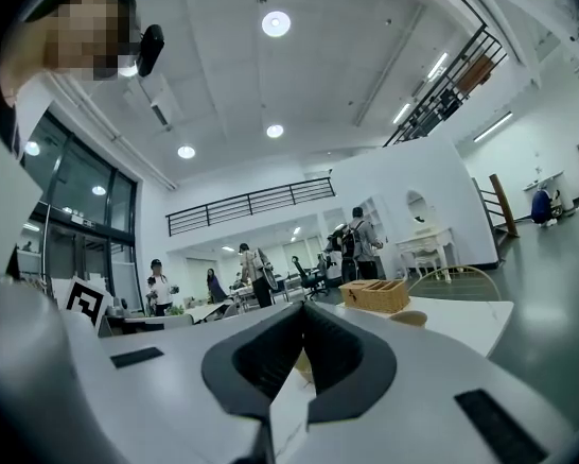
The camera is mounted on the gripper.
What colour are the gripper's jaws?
The gripper's jaws are black.
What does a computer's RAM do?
RAM temporarily holds the data and programs a computer is currently using.
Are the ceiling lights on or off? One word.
On
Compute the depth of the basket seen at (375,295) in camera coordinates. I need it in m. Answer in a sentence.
The camera sees the basket seen at (375,295) at a depth of 0.54m.
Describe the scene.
This is a wide-angle view of a large, bright indoor space with white walls, a high ceiling and black railings on an upper level. Several people are standing in the background near tables and equipment. Dark gripper jaws are in the foreground, near a white table.
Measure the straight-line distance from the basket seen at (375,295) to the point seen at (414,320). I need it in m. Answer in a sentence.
The point seen at (414,320) lies at a distance from the basket seen at (375,295) of about 0.21m.
